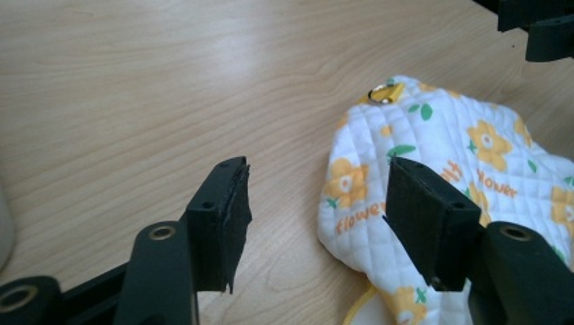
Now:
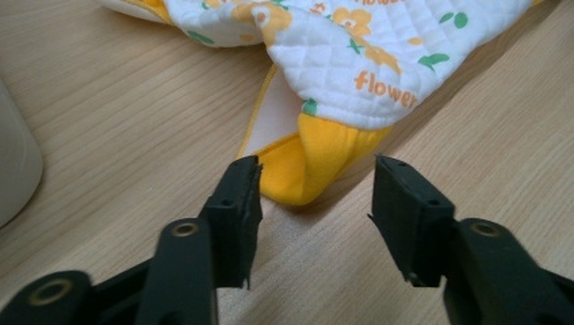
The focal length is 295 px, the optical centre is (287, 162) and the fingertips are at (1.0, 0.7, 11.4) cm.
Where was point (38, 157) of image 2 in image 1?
[9, 230]
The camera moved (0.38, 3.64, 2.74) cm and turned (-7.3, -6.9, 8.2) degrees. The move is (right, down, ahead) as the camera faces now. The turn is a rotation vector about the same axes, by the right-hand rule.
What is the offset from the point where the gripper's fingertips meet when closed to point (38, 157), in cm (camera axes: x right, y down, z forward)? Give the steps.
In image 1: (9, 230)
Lens distortion: small
Without the rotation = (9, 230) rotated by (7.3, 6.9, -8.2) degrees = (84, 219)
Parallax in y = 219 - 157 = 62 px
Pixels from centre = 219 - 162 = 57 px
Depth = (focal length * move down - pixels from centre * move ahead) / parallax = (295 * 3.64 - 57 * 2.74) / 62 = (1073.8 - 156.18) / 62 = 917.62 / 62 = 14.8 cm
Right of the camera = (x - centre x) * depth / focal length = (38 - 287) * 14.8 / 295 = -12.5 cm
Down from the camera = (y - centre y) * depth / focal length = (157 - 162) * 14.8 / 295 = -0.3 cm
Offset = (right, down, depth) - fingertips = (-12.5, -0.3, 14.8) - (1.0, 0.7, 11.4) = (-13.5, -1.0, 3.4) cm
Would closing now pinch that exact spot? no
